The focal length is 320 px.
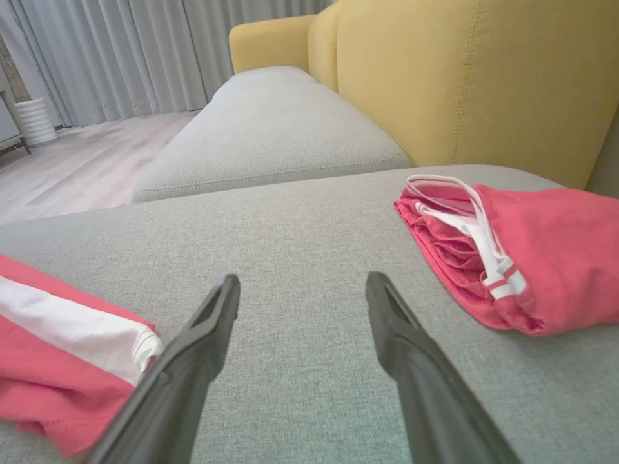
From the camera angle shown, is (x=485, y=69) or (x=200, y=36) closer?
(x=485, y=69)

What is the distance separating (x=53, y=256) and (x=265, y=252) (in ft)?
0.694

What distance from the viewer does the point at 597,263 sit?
0.193 meters

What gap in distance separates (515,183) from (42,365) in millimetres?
485

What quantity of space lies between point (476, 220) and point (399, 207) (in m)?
0.081

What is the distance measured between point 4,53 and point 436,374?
387.0 cm

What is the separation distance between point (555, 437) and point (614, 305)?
0.088 meters

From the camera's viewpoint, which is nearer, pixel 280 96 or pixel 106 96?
pixel 280 96

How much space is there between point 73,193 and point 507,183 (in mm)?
1889

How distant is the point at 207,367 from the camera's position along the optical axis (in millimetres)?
77

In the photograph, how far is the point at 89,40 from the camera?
3.106 metres

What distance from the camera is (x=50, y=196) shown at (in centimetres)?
157.3

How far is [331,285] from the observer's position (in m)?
0.229

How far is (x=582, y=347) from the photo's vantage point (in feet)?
0.584

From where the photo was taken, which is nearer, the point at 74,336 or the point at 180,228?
the point at 74,336

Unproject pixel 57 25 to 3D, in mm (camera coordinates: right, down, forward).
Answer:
(-2424, -1994, 3002)

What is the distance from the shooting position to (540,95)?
515mm

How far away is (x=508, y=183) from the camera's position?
0.398 metres

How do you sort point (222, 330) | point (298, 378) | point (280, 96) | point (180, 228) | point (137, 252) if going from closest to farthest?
point (222, 330), point (298, 378), point (137, 252), point (180, 228), point (280, 96)

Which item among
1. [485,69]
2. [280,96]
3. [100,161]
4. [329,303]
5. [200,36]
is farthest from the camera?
[200,36]

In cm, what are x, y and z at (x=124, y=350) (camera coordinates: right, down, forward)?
(-10.9, 6.9, 17.6)

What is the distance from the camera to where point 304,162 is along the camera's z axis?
59.8 cm

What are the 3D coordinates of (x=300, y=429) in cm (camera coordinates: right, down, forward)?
(-0.5, 9.7, 14.7)
